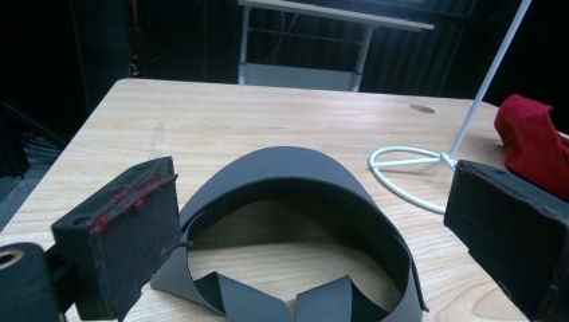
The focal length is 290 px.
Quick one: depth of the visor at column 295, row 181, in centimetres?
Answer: ~15.7 centimetres.
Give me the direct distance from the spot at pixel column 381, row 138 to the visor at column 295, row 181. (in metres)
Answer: ~0.279 metres.
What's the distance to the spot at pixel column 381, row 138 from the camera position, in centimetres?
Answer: ~40.1 centimetres.
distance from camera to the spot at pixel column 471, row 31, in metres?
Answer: ~1.380 metres.
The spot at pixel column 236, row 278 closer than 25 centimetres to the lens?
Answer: Yes.
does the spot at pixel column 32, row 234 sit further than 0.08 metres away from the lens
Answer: Yes.
